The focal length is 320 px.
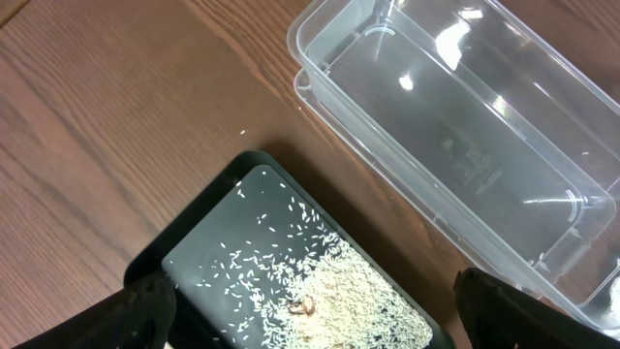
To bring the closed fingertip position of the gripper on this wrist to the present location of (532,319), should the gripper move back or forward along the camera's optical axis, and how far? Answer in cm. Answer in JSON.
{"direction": "back", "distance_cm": 3.1}

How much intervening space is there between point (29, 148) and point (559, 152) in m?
0.58

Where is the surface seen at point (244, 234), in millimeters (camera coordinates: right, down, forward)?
(-70, 61, 328)

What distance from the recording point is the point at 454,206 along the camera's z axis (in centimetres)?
26.0

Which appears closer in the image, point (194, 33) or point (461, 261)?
point (461, 261)

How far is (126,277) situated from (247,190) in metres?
0.14

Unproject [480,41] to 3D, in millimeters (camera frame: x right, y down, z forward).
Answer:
(180, -144, 335)

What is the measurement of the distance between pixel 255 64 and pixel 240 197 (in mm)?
147

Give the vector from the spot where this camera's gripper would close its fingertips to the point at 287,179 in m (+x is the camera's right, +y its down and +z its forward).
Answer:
(-0.025, -0.029, 0.234)

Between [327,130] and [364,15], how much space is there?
124 millimetres

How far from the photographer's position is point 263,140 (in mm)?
339

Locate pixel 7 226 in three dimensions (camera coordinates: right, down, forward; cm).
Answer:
(-34.1, 5.7, 34.8)

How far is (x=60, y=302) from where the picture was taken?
1.107 ft

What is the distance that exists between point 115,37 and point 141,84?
0.07m

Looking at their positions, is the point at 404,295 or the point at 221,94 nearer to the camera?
the point at 404,295

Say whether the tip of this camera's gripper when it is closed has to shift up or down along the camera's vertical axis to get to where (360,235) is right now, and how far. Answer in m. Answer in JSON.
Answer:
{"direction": "down", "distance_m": 0.028}

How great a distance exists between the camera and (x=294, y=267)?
1.056 ft

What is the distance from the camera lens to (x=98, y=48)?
0.36 meters

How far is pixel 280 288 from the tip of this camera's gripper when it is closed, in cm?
24.2

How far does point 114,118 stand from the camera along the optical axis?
0.35m

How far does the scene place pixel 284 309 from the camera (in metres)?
0.32

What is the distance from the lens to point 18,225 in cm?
34.7

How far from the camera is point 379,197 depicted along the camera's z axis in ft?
1.08

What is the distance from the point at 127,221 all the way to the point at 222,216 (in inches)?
4.23
